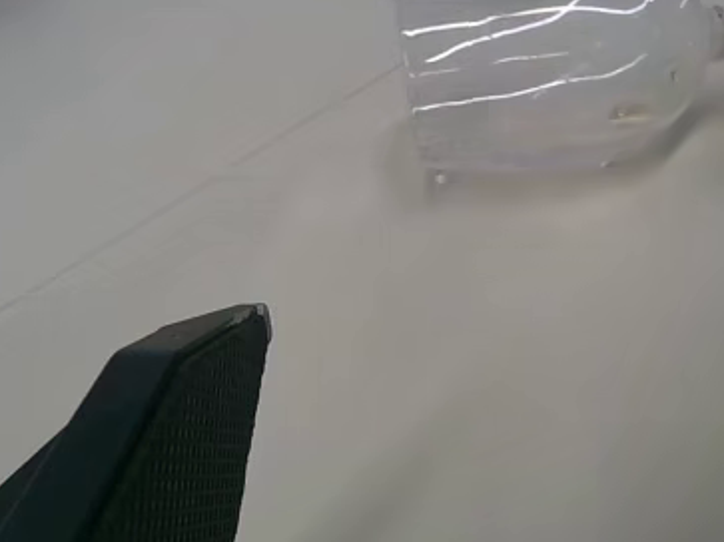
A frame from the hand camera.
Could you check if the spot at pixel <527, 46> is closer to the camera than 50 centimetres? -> yes
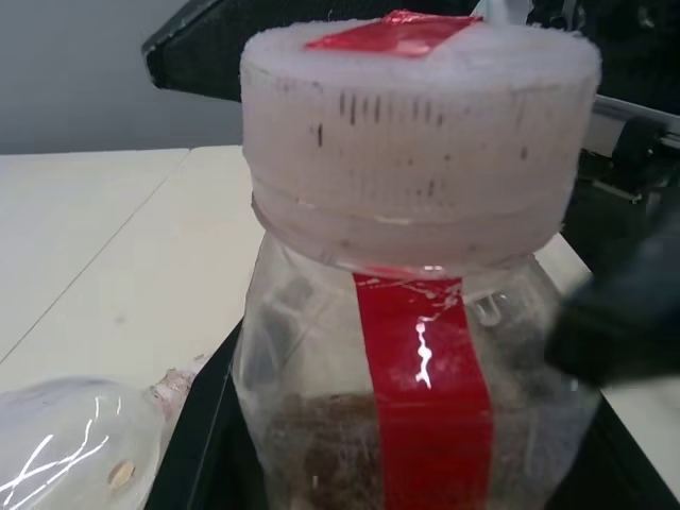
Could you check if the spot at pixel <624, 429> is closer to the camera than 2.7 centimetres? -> no
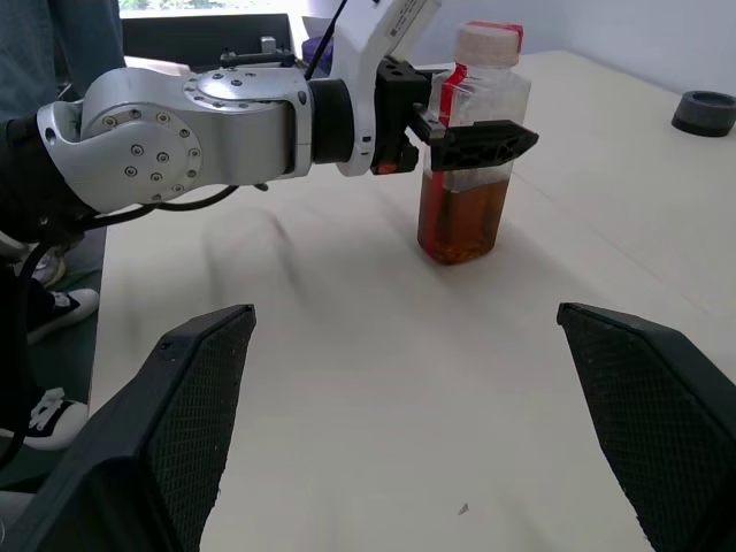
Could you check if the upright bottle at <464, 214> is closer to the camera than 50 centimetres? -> yes
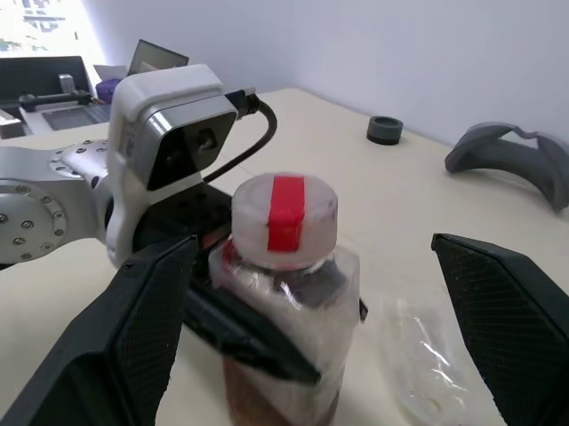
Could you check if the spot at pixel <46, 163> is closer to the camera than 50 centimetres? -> yes
